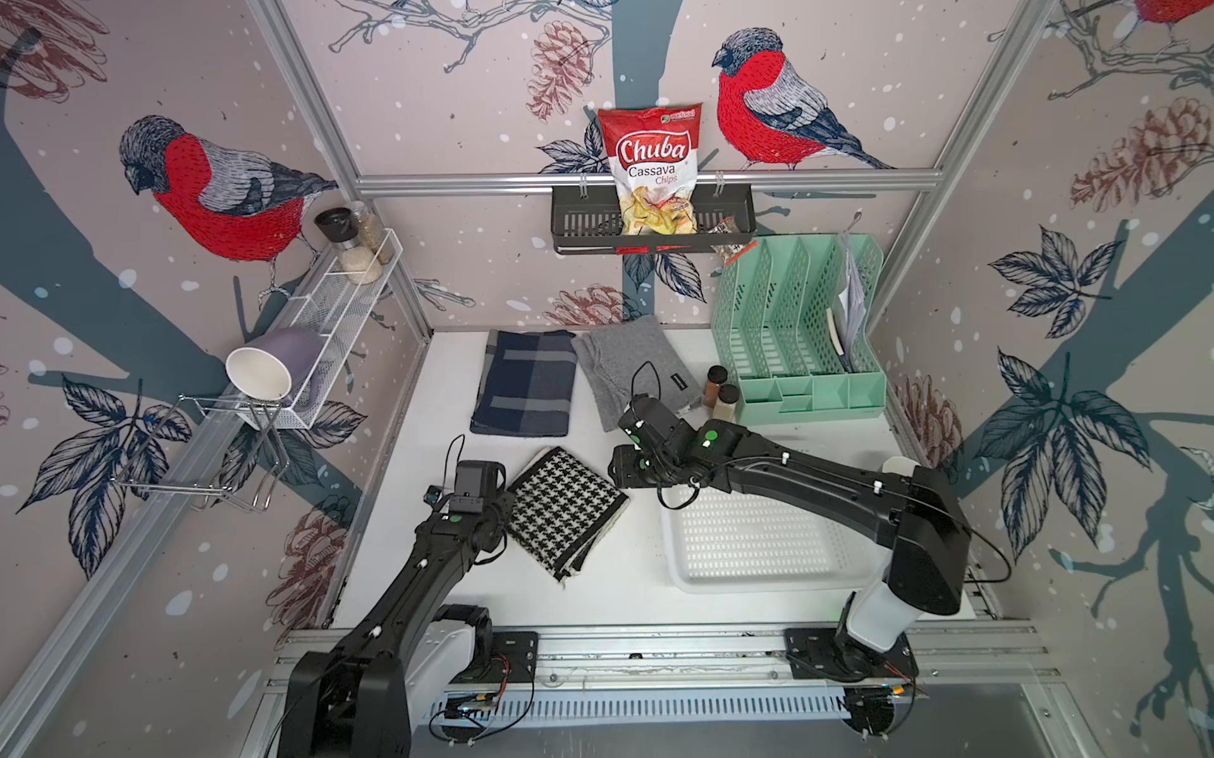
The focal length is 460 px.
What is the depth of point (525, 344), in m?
1.180
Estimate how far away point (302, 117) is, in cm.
82.2
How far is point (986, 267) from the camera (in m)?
0.850
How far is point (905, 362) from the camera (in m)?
1.115
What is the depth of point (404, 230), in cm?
105.9
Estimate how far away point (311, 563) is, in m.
0.835
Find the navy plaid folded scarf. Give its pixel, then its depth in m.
(527, 382), 1.099 m
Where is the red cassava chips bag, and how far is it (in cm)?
(652, 151), 81.9 cm
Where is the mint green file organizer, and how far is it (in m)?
(794, 331), 1.183 m
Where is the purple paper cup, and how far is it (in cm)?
(274, 368), 61.9 cm
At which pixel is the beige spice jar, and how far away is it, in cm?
(728, 397), 97.0 cm
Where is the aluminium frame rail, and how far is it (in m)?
(707, 184), 0.955 m
